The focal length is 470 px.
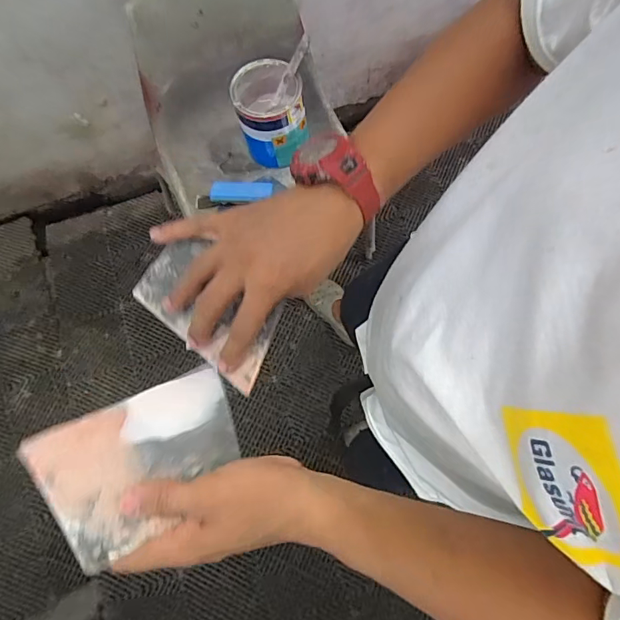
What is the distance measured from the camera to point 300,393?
1.491m

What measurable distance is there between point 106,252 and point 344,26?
1.081 meters

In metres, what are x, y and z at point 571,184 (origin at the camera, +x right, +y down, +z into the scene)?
(0.144, -0.070, 0.250)

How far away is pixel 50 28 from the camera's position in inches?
43.49

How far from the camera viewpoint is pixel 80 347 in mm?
1498

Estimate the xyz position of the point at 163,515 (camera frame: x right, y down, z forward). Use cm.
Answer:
(-10.2, 14.2, 34.3)

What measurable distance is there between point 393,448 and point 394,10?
1.446 m

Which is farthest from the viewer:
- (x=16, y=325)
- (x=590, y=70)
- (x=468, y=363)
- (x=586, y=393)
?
(x=16, y=325)

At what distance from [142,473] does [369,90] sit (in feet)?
5.734

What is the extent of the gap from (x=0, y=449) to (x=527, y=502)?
155.7 cm

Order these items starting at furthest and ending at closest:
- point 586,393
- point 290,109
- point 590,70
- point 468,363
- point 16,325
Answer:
point 16,325
point 290,109
point 468,363
point 590,70
point 586,393

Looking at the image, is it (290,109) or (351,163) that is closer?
(351,163)

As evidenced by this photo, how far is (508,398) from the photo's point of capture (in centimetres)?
30.0

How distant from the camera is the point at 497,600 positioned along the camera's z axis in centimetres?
32.2

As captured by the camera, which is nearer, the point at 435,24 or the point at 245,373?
the point at 245,373

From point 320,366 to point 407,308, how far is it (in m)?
1.097

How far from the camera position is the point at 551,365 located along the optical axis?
25.9 cm

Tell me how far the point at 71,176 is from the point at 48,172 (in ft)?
0.258

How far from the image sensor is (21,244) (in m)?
1.596

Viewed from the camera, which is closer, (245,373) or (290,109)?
(245,373)

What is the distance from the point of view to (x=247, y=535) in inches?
12.98

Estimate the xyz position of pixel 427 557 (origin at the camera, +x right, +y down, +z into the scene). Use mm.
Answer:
(80, 167, 336)

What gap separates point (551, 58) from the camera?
0.325 meters
